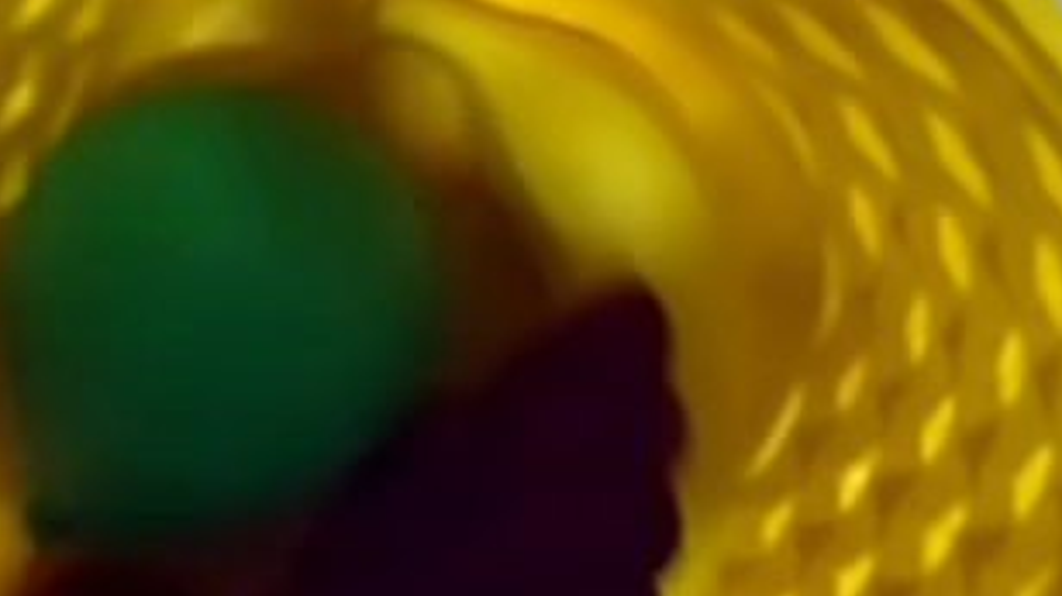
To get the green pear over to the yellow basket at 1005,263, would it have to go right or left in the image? right
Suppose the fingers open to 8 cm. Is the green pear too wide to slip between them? no
